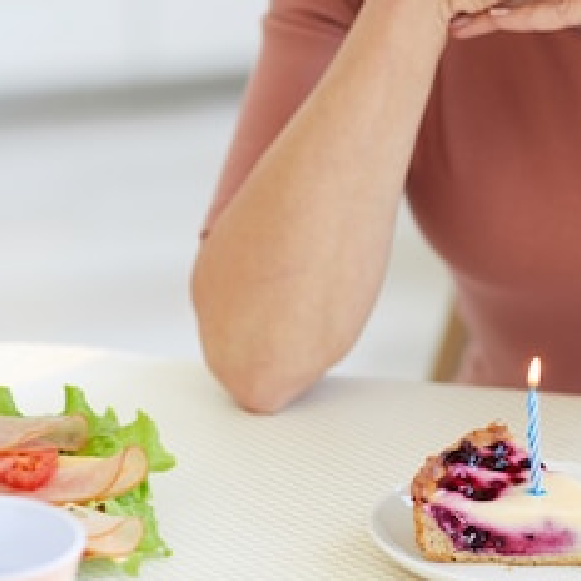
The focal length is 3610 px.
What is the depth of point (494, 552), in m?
1.786
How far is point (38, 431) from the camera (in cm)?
184.4
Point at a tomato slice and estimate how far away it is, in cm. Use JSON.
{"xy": [13, 467], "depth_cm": 179.6}
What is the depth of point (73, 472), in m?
1.808
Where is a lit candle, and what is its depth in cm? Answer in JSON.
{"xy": [534, 424], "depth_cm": 181.0}
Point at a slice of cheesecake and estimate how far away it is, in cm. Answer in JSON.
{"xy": [519, 517], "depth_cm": 179.4}
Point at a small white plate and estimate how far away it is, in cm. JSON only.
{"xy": [532, 577], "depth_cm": 176.9}
